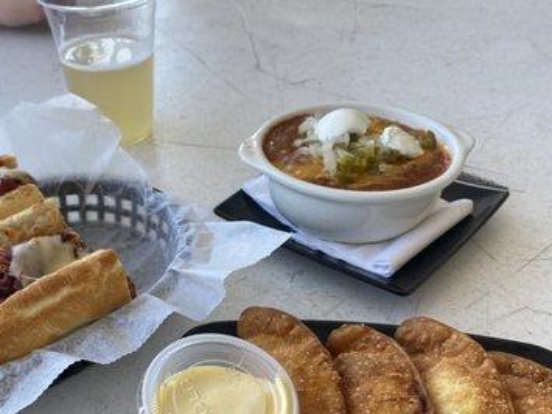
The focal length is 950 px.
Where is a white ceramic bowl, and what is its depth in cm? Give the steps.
Pixel: (356, 203)
Endpoints: (272, 190), (459, 171)
Span in pixels = sqrt((459 - 272)^2 + (190 - 171)^2) = 188 px
True span: about 11.4 cm
Distance = focal length * true span / span in pixels = 950 * 11.4 / 188 = 57.6 cm
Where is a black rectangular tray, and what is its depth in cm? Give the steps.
Pixel: (420, 262)
Endpoints: (218, 215), (489, 218)
Span in pixels = sqrt((489 - 218)^2 + (218 - 215)^2) = 271 px
True span: about 17.6 cm
Distance = focal length * true span / span in pixels = 950 * 17.6 / 271 = 61.7 cm
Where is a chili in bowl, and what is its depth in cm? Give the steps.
Pixel: (356, 167)
Endpoints: (241, 157), (459, 170)
Span in pixels = sqrt((459 - 241)^2 + (170 - 157)^2) = 218 px
True span: about 13.6 cm
Distance = focal length * true span / span in pixels = 950 * 13.6 / 218 = 59.3 cm
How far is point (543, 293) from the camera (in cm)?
59.6
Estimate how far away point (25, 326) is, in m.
0.522
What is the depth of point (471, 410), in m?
0.470
